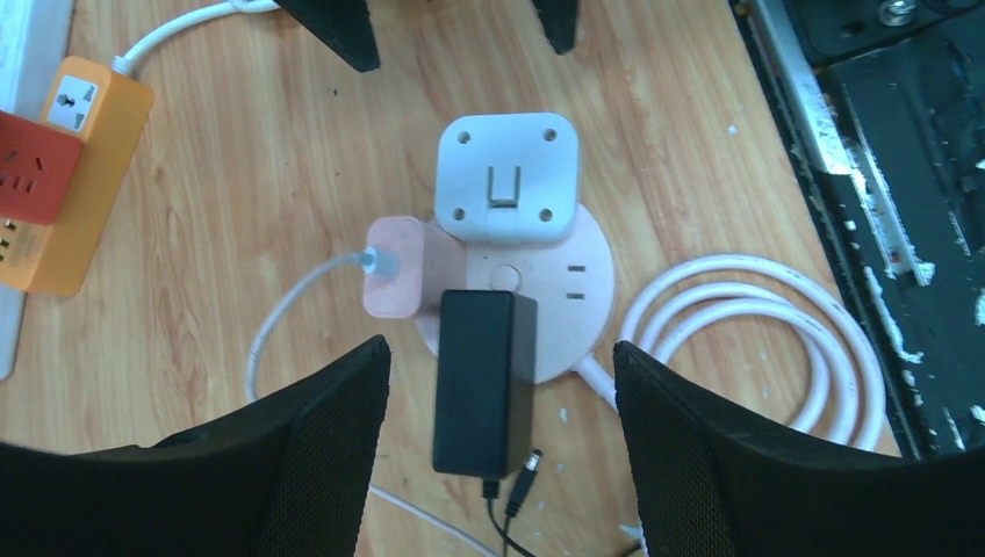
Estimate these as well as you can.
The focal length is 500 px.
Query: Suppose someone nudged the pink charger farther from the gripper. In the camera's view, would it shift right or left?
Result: Left
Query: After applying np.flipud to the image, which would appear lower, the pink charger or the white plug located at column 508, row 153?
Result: The white plug
